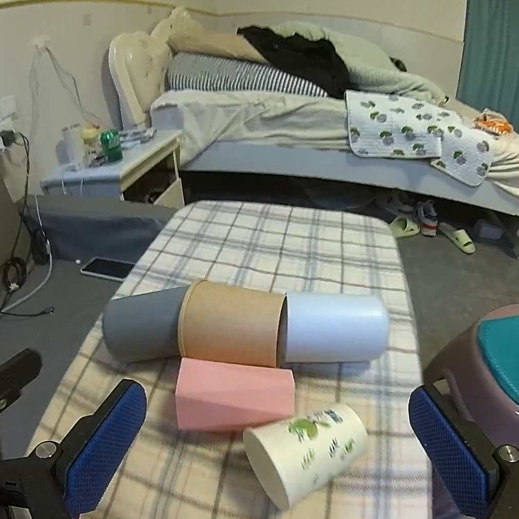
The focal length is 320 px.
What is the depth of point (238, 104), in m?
1.158
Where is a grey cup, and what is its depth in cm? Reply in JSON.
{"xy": [141, 327], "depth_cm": 28.5}
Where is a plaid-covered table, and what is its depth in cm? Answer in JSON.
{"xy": [259, 235], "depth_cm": 50.4}
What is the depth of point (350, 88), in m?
1.272
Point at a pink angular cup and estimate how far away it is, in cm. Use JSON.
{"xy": [233, 399], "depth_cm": 23.8}
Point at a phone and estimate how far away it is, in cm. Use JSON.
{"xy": [107, 268], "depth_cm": 72.6}
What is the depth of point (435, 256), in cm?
134.3
